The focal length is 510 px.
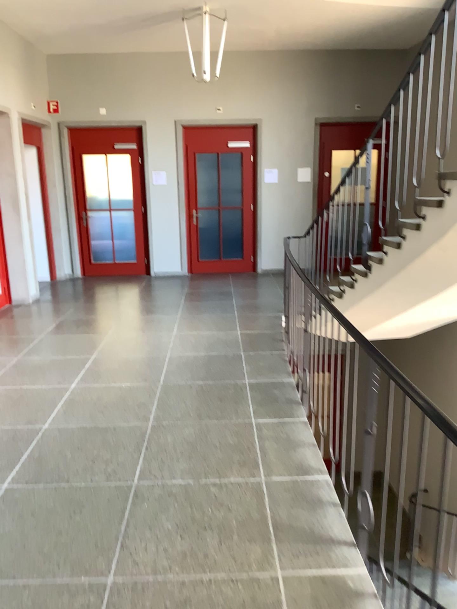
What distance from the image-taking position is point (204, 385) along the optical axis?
13.1ft

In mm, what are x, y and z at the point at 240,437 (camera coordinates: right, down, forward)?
(81, 881, 3188)

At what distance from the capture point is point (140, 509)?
2.50 meters

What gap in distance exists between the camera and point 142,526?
2379 millimetres

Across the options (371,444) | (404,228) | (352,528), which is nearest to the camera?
(371,444)

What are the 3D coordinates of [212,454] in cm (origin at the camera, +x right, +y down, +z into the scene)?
(-9, 92, 299)

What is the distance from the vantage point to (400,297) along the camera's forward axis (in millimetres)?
4160

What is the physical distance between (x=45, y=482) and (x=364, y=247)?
10.2 feet

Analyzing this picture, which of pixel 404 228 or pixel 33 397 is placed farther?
pixel 33 397

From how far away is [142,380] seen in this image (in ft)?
13.4

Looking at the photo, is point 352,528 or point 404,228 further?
point 404,228

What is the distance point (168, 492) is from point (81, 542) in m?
0.51

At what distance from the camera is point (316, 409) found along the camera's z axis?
126 inches

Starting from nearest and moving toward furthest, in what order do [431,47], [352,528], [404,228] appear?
1. [352,528]
2. [431,47]
3. [404,228]

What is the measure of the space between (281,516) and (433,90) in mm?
2497

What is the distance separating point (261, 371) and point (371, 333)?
1272 mm

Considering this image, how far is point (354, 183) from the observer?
4.46 meters

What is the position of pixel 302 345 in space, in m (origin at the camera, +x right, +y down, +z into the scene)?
(0.52, 0.33, 3.50)

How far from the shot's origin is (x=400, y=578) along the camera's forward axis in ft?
5.76

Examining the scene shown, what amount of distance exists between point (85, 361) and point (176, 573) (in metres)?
2.69

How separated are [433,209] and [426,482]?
6.73ft

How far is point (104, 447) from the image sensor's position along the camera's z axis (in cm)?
307
